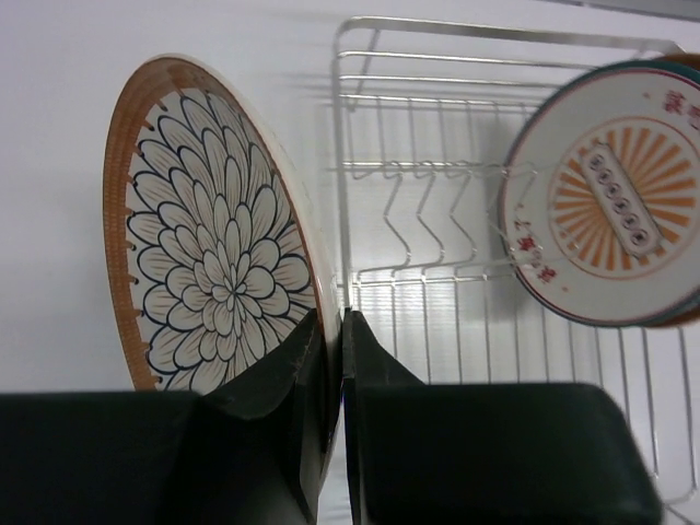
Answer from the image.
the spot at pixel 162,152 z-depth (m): 0.20
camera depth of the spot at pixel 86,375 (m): 0.34
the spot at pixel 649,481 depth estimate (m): 0.03
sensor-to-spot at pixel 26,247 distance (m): 0.34
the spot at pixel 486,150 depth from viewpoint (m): 0.43
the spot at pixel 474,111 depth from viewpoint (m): 0.43
